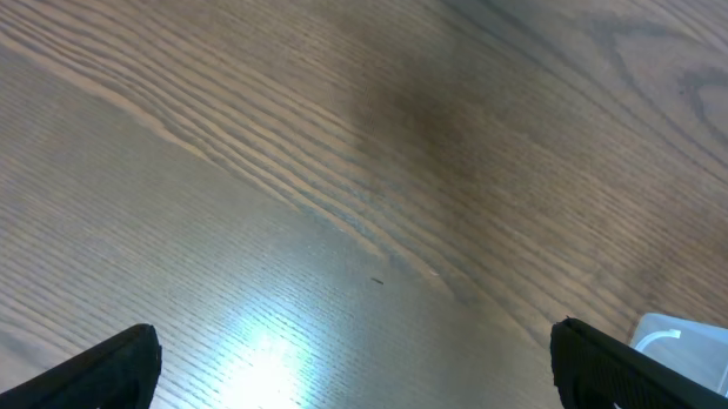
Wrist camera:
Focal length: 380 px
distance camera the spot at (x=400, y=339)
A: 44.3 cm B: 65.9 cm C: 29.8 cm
C
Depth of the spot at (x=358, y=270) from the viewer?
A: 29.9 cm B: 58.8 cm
A
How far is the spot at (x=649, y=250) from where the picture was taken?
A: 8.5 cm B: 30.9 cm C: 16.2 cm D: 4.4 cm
B
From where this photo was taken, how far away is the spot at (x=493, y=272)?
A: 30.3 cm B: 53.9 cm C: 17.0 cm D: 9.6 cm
A
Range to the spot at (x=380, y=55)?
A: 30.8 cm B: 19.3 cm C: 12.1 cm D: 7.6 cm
A
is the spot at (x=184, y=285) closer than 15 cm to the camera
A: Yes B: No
B
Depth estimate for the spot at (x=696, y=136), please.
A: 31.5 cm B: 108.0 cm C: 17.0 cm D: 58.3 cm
A
